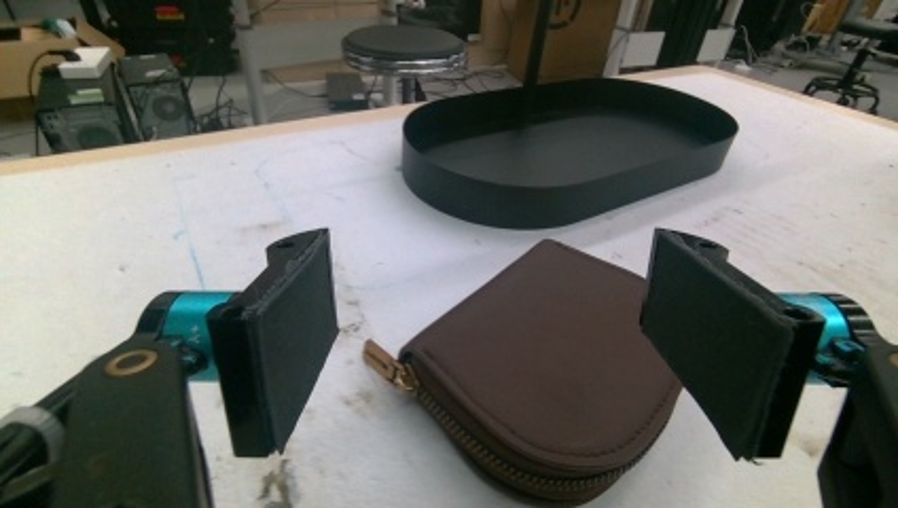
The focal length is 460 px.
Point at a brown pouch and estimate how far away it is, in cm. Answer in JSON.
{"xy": [534, 371], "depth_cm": 16.2}
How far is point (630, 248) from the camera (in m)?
0.275
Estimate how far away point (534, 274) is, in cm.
20.5
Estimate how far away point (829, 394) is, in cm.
19.7
